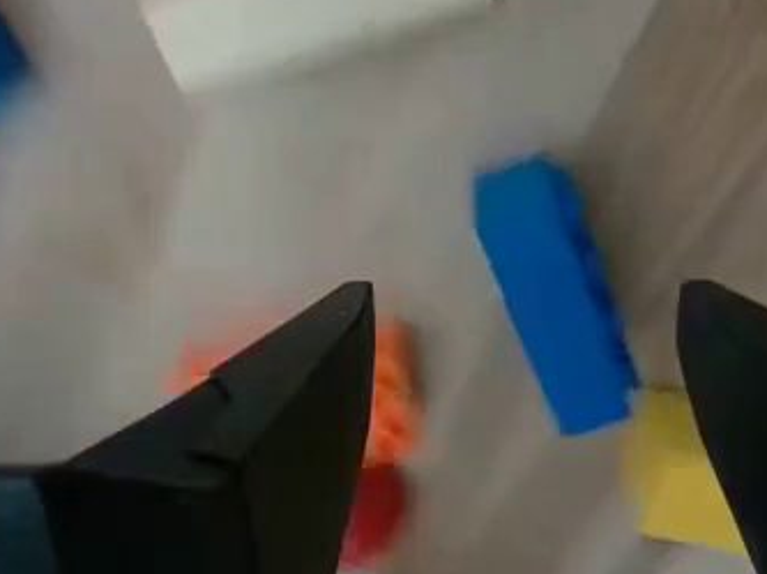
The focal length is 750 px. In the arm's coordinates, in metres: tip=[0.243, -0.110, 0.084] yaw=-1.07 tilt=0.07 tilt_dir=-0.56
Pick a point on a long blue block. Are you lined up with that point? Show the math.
Long blue block: pixel (553, 296)
Going straight down, the gripper lands at: (476, 158)
Gap right in the picture ≈ 0.015 m
Gap up in the picture ≈ -0.024 m
Picture right, in the arm's axes = (cos(yaw), sin(yaw)) = (cos(-1.07), sin(-1.07)) = (0.480, -0.877)
Picture up, in the arm's axes = (-sin(yaw), cos(yaw)) = (0.877, 0.480)
Move = gap right × picture right + gap up × picture up = 0.015 × (0.480, -0.877) + (-0.024) × (0.877, 0.480) = (-0.014, -0.025) m
Target = tip + move = (0.243, -0.110) + (-0.014, -0.025) = (0.229, -0.135) m
Length of the move = √((-0.014)² + (-0.025)²) = 0.029 m
Lined up (within 0.02 m)? 0.029 ≥ 0.02, so no
